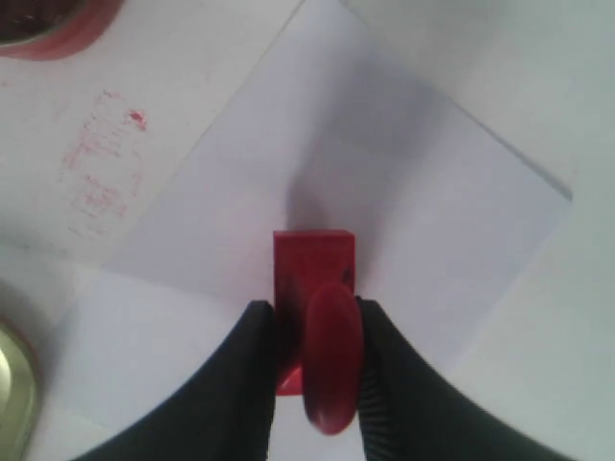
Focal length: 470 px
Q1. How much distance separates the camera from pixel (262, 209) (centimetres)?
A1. 14.3cm.

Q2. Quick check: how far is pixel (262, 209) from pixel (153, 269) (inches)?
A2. 1.4in.

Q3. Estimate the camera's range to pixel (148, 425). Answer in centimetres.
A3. 6.7cm.

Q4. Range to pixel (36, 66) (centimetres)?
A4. 13.2cm.

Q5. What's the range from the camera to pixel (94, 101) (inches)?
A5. 5.3in.

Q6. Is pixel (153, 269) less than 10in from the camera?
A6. Yes.

